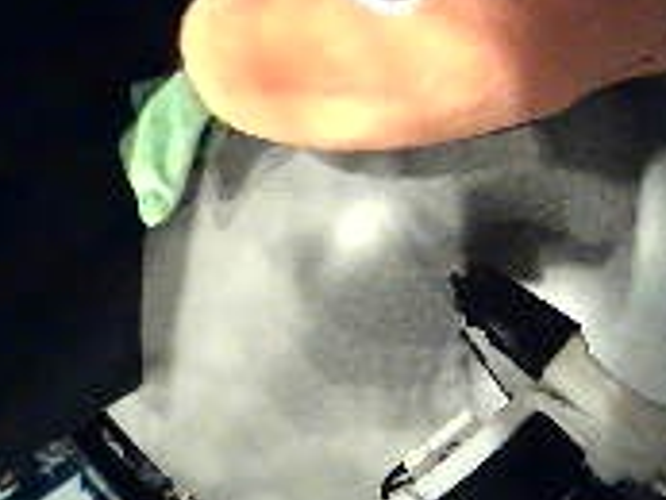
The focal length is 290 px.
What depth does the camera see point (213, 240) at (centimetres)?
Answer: 13.3
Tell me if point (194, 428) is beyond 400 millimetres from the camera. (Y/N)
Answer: N
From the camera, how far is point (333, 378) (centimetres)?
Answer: 12.3
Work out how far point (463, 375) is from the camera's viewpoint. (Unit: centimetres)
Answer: 9.9
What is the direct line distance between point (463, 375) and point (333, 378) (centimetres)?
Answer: 5.6
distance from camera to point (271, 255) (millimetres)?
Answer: 121
